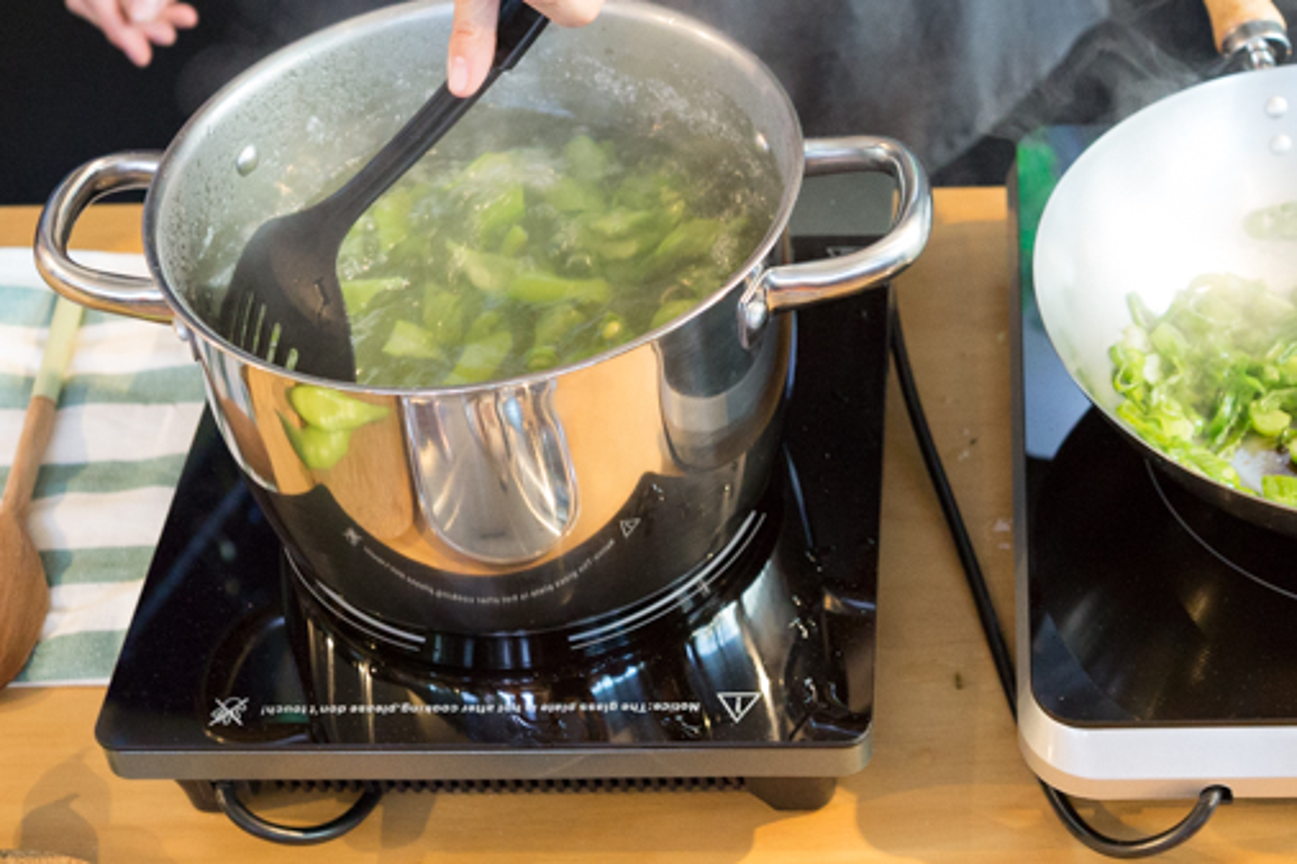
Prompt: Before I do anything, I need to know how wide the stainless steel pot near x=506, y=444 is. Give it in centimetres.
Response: About 26.7 centimetres.

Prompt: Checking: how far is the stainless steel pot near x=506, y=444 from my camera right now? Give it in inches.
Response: It's about 25.0 inches away.

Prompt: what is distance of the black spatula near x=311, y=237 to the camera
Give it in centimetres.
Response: The camera is 71.4 centimetres from the black spatula near x=311, y=237.

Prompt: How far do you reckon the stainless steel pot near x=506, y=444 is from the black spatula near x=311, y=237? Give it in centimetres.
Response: It comes to 13.7 centimetres.

